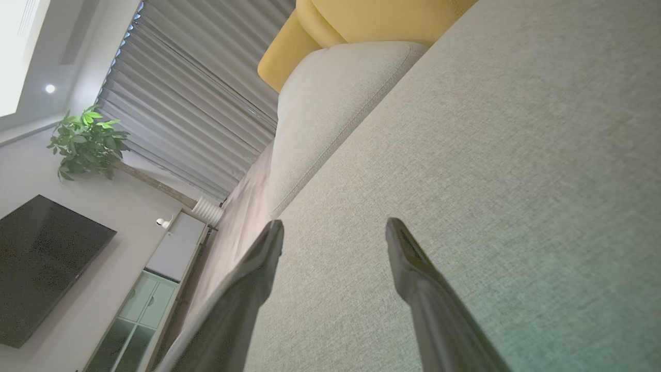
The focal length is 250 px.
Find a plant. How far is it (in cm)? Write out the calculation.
Location: (84, 142)
Edges: (86, 108), (88, 173)
Apparent size = √((88 - 86)² + (173 - 108)²) = 65 px
True size ≈ 71.4 cm
Distance = focal length · true size / apparent size = 250 · 71.4 / 65 = 274.6 cm
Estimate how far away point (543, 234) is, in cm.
12.6
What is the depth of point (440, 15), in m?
0.48
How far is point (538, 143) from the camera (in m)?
0.15
